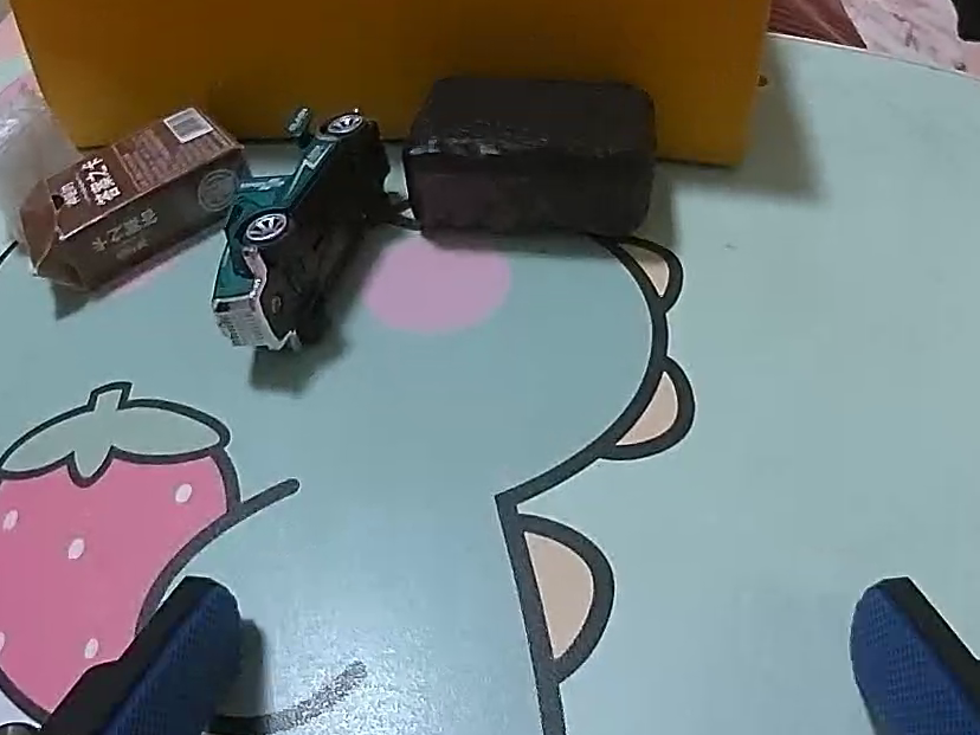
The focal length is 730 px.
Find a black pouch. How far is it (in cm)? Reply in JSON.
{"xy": [536, 155], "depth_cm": 15.6}
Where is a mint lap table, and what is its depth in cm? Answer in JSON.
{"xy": [844, 356], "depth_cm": 14.9}
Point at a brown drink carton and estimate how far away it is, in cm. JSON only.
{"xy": [134, 202], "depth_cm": 16.0}
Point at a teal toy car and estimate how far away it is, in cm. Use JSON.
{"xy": [300, 226], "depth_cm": 14.1}
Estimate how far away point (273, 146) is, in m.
0.204
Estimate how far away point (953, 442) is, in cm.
13.4
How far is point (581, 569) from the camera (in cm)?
11.8
